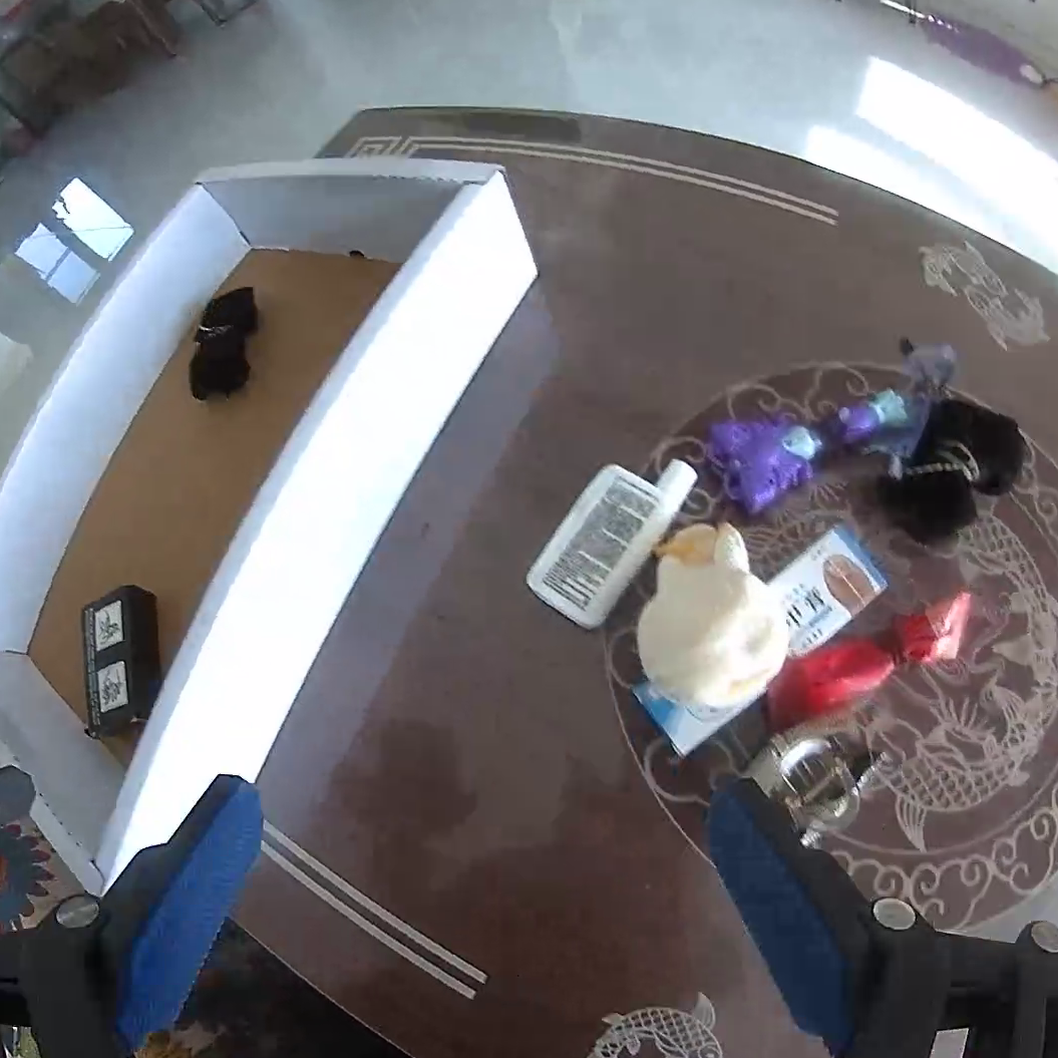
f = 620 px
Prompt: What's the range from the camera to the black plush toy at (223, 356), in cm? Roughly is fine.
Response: 43

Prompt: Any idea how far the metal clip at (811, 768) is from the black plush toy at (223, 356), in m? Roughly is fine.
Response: 0.48

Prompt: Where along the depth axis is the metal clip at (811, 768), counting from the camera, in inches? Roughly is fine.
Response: 10

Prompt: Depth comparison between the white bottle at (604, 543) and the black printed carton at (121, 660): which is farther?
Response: black printed carton

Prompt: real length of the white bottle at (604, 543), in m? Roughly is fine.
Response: 0.09

